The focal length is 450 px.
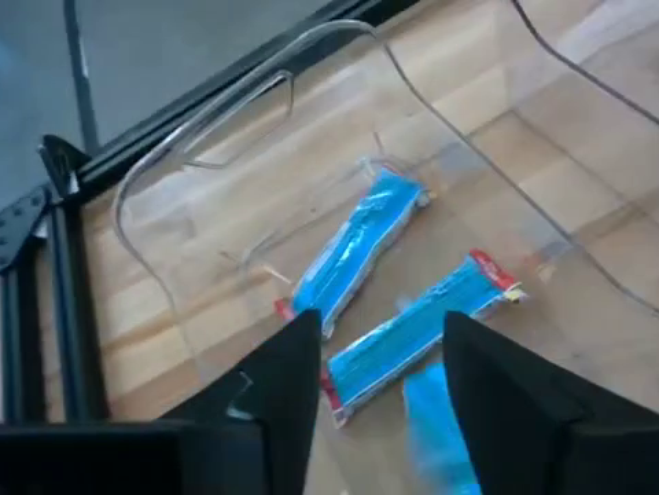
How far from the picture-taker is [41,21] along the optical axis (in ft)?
6.423

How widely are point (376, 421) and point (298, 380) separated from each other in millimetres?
198

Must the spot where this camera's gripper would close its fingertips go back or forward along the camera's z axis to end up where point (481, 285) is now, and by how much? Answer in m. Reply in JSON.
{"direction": "forward", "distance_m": 0.136}

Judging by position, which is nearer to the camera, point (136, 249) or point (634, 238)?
point (634, 238)

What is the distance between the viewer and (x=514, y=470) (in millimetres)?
69

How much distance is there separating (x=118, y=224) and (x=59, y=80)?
173.5cm

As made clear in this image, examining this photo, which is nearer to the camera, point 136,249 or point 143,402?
point 143,402

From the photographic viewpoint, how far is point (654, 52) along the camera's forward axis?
27.9cm

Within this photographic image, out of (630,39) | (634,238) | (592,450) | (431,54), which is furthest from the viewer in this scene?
(431,54)

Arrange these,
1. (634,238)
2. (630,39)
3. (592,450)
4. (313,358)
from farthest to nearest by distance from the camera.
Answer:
(630,39)
(634,238)
(313,358)
(592,450)

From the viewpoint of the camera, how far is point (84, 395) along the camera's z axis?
307mm

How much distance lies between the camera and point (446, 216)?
0.287 meters

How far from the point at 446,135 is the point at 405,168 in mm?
37

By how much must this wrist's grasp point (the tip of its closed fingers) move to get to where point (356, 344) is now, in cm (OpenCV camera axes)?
(0.2, 3.6, 14.7)

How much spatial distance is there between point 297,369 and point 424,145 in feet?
0.867

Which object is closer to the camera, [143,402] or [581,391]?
[581,391]

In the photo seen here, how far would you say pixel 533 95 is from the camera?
0.977 ft

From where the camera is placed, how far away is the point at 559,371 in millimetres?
72

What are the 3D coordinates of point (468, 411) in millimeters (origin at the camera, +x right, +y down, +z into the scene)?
(28, 33, 87)

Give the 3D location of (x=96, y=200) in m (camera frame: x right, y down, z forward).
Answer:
(-0.208, -0.042, 0.402)

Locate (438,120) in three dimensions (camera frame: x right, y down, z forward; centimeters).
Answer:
(7.8, -9.1, 31.6)

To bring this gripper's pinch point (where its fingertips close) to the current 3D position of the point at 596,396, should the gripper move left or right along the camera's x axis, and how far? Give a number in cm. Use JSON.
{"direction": "right", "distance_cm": 2.6}

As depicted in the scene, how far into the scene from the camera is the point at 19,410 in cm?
31.6

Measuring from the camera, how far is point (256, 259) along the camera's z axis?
0.323m

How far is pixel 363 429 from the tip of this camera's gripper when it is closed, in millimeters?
171

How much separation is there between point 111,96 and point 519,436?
1812 mm

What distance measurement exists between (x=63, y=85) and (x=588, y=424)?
2062 mm
